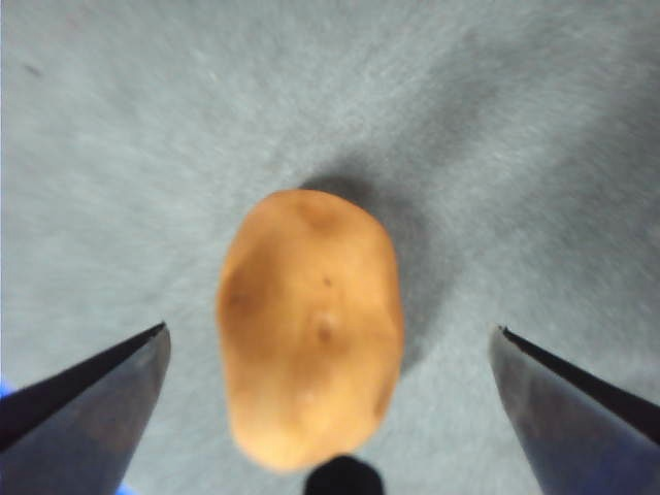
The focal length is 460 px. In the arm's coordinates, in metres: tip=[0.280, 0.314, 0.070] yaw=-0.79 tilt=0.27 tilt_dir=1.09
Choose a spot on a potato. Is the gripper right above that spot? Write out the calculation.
Potato: at (310, 325)
Spot straight below the gripper: (338, 333)
Offset right in the picture ~ -0.008 m
Offset up in the picture ~ 0.002 m
Picture right, in the arm's axes = (cos(yaw), sin(yaw)) = (cos(-0.79), sin(-0.79)) = (0.704, -0.710)
Picture up, in the arm's axes = (-sin(yaw), cos(yaw)) = (0.710, 0.704)
Move = offset right * picture right + offset up * picture up = -0.008 * (0.704, -0.710) + 0.002 * (0.710, 0.704) = (-0.004, 0.007) m
Goal = tip + move = (0.280, 0.314) + (-0.004, 0.007) = (0.276, 0.321) m
Length of the move = sqrt((-0.004)**2 + 0.007**2) = 0.008 m
Lined up (within 0.02 m)? 0.008 < 0.02, so yes
